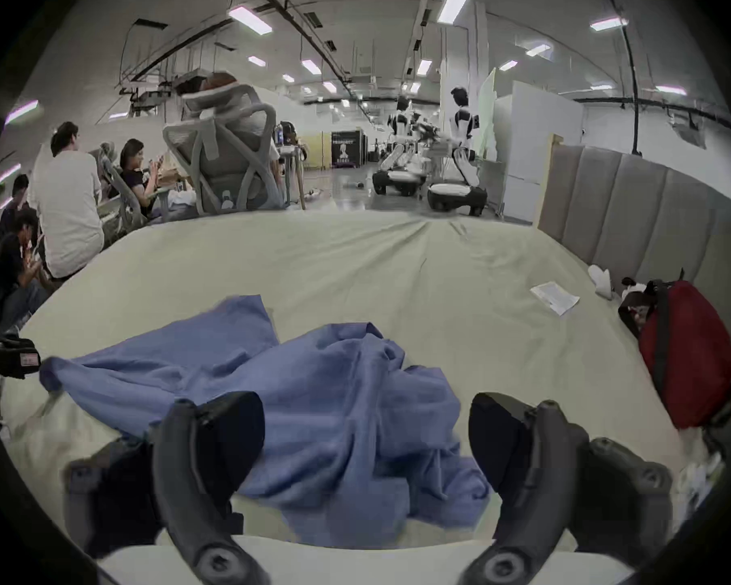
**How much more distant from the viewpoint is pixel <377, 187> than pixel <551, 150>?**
2697mm

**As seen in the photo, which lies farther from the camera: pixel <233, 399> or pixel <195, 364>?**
pixel <195, 364>

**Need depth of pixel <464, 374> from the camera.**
233mm

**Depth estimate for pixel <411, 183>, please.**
3121mm

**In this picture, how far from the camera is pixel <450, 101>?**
3746mm

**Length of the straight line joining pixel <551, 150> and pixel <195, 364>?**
1097mm

